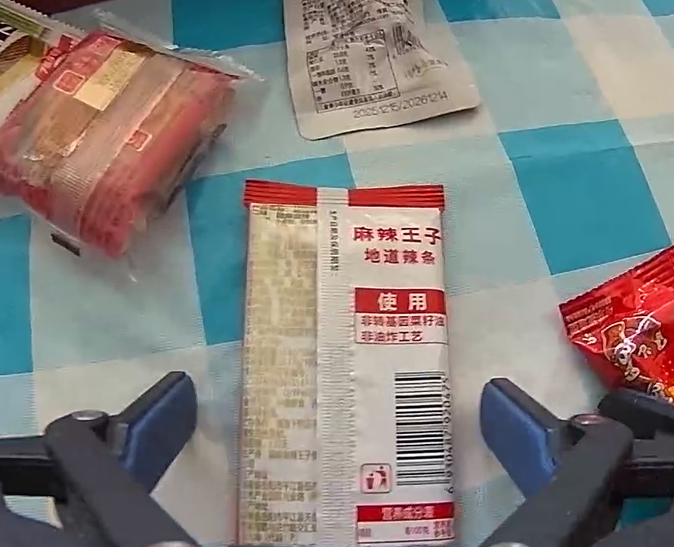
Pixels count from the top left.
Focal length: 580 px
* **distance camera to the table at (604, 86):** 8 in
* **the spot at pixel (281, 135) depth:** 8 in
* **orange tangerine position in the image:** Can't see any orange tangerine
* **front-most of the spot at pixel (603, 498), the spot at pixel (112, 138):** The spot at pixel (603, 498)
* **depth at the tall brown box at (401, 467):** Not found
